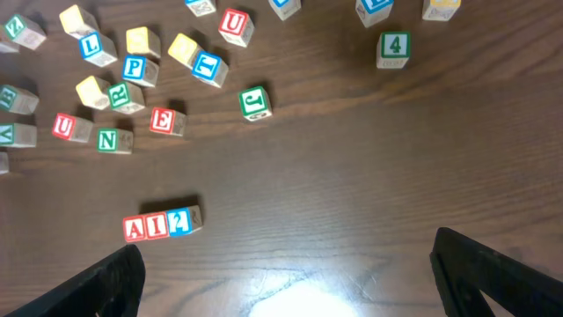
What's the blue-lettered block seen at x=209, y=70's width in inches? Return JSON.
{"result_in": 1.6}

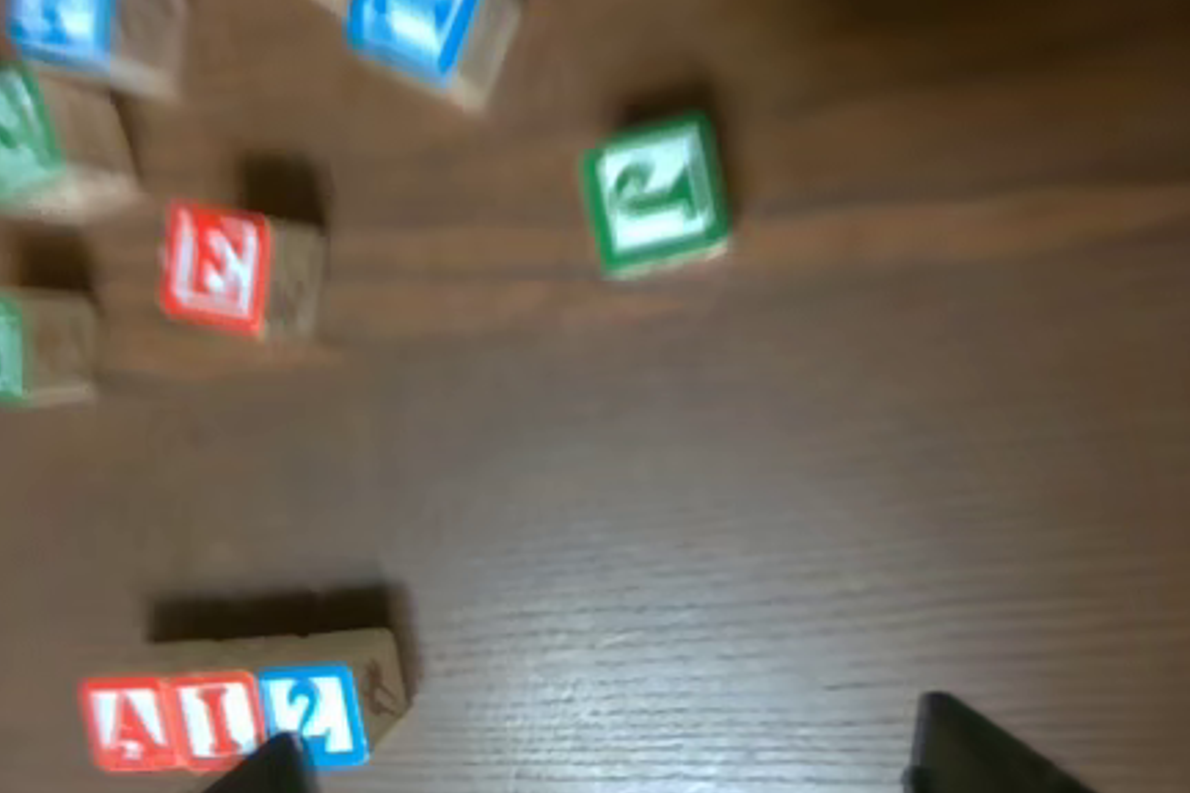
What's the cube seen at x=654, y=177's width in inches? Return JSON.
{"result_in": 1.2}

